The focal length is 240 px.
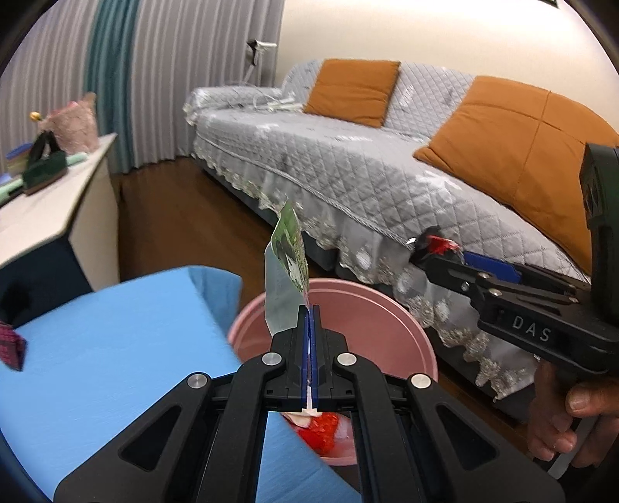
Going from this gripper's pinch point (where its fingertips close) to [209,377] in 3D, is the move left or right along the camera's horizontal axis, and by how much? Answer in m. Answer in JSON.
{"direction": "left", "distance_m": 0.033}

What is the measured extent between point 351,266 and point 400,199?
20.5cm

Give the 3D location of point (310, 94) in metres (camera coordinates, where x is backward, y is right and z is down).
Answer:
(-1.161, 0.000, -0.909)

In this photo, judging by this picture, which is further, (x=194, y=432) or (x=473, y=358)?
(x=473, y=358)

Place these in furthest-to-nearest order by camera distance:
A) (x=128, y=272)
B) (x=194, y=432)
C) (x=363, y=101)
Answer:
(x=363, y=101), (x=128, y=272), (x=194, y=432)

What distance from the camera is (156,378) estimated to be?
0.520ft

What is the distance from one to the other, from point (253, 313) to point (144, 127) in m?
1.983

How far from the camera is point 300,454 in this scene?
131mm

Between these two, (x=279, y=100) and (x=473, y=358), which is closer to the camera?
(x=473, y=358)

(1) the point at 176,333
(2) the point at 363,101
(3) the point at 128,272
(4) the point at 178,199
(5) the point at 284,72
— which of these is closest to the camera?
(1) the point at 176,333

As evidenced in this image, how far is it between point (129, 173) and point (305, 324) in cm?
205.3

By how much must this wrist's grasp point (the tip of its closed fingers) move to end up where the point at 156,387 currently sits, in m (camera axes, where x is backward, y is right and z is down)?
(-0.021, -0.135, 0.083)

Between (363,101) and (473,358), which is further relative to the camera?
(363,101)

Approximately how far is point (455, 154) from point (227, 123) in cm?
90.0

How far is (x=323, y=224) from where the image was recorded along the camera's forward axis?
60.4 cm

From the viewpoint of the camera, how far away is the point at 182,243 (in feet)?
2.695

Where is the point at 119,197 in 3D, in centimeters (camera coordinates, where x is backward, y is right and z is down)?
(-100.4, -107.5, -30.9)

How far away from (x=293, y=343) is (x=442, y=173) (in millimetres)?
462

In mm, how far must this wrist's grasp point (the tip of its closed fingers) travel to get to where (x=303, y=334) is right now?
34

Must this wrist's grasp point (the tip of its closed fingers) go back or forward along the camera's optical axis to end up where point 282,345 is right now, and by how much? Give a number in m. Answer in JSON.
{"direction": "back", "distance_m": 0.041}

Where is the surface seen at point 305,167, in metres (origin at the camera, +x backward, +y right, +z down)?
(-0.601, -0.013, -0.223)

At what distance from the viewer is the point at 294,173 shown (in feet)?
2.088

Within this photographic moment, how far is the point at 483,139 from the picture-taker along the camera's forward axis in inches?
13.65

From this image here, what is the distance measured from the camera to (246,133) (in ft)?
2.558

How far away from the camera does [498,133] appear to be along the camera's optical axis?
31.8cm

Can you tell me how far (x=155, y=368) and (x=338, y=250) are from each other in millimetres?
534

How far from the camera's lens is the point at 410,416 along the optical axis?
0.189ft
